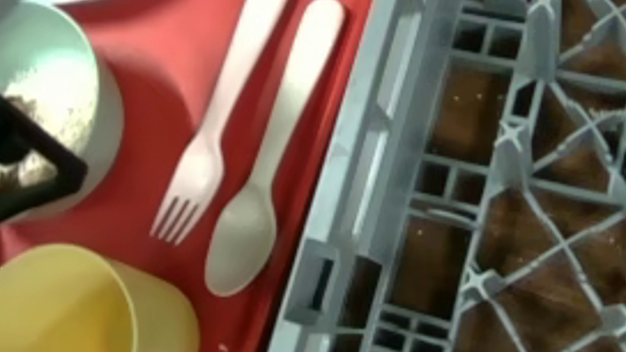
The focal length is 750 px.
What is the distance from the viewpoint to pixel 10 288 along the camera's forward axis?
31.8 centimetres

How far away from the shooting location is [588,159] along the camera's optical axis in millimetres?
327

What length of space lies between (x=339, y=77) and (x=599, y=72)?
0.124 metres

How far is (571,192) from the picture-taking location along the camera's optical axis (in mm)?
323

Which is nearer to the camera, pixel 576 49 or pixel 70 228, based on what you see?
pixel 576 49

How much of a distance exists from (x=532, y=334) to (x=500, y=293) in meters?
0.022

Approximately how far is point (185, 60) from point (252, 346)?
157 mm

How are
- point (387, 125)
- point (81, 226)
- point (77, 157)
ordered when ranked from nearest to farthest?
point (387, 125), point (77, 157), point (81, 226)

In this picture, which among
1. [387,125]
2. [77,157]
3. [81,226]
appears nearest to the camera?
[387,125]

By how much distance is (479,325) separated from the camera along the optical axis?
32.8cm

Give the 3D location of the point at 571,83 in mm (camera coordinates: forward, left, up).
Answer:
(334, -119, 42)

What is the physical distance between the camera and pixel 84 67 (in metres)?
0.397

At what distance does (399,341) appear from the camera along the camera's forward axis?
337mm

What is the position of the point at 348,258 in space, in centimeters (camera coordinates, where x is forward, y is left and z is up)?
(29.2, -1.4, -3.2)

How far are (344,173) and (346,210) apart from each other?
1.9 cm

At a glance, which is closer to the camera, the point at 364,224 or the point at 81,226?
the point at 364,224

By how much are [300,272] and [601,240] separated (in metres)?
0.142

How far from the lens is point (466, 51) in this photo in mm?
346

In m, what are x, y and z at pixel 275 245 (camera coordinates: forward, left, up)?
(0.363, 0.017, -0.032)

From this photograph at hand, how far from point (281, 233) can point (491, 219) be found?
0.327 ft

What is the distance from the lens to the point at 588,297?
0.319 meters

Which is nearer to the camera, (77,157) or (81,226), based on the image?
(77,157)

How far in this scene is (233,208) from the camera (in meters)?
0.372
